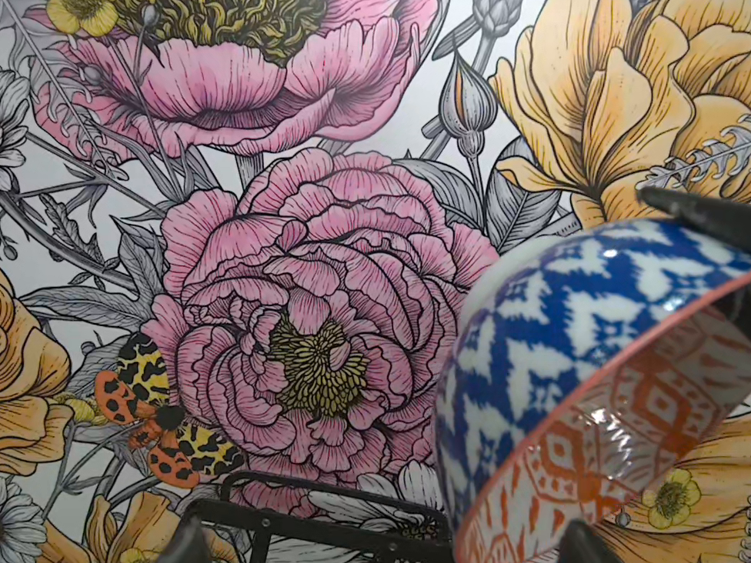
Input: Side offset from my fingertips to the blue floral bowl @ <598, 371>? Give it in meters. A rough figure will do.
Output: right by 0.04 meters
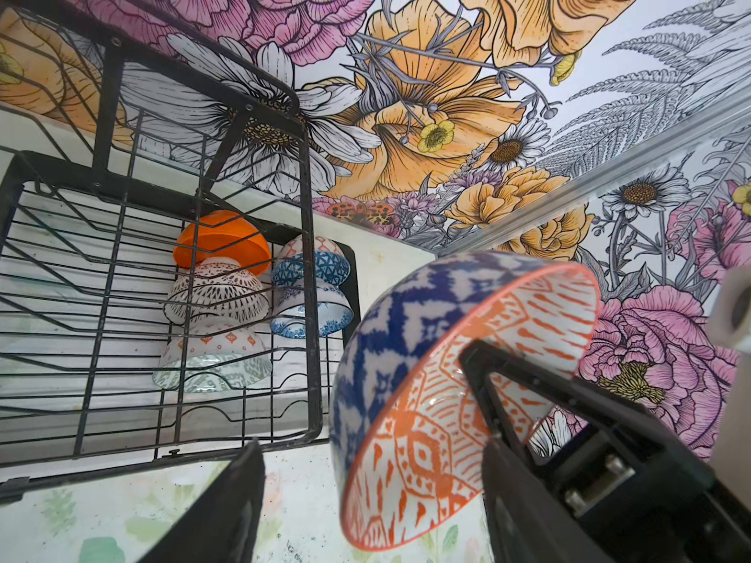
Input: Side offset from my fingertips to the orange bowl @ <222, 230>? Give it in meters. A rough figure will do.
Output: left by 0.17 meters
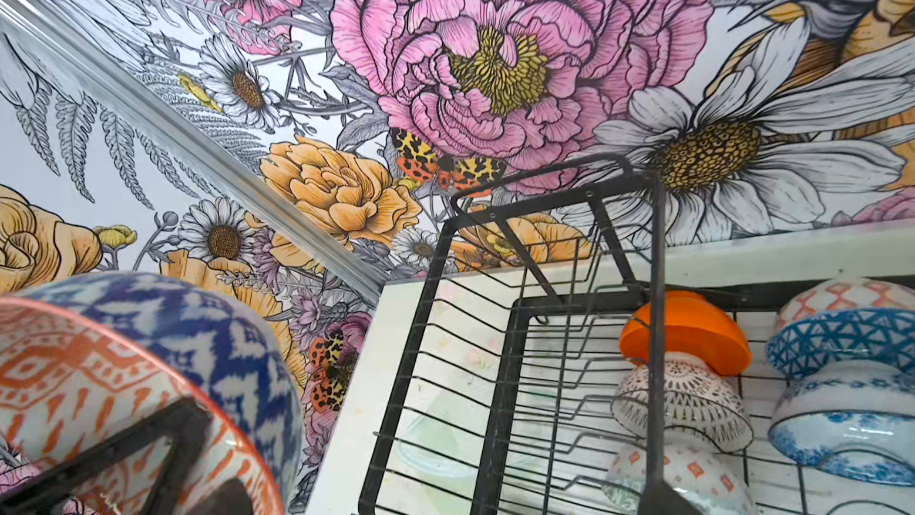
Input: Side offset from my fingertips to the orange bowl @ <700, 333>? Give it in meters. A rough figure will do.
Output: right by 0.24 meters
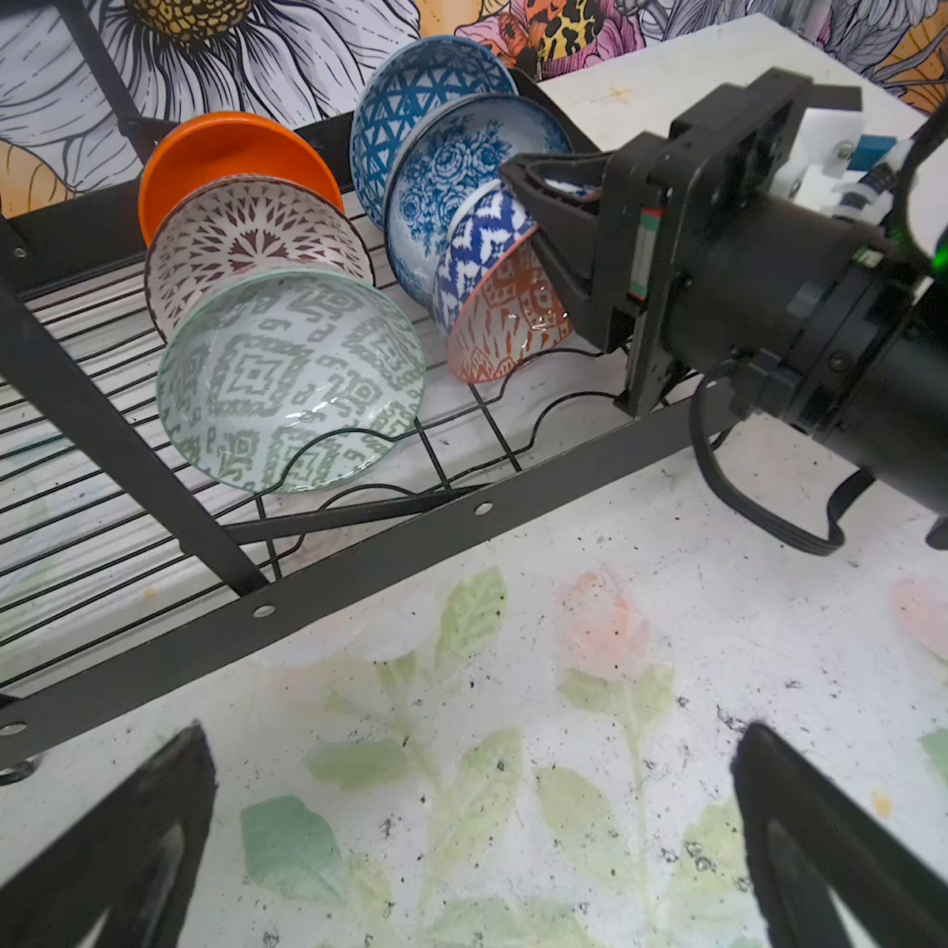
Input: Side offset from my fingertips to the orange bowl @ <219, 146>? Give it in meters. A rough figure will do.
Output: left by 0.13 meters
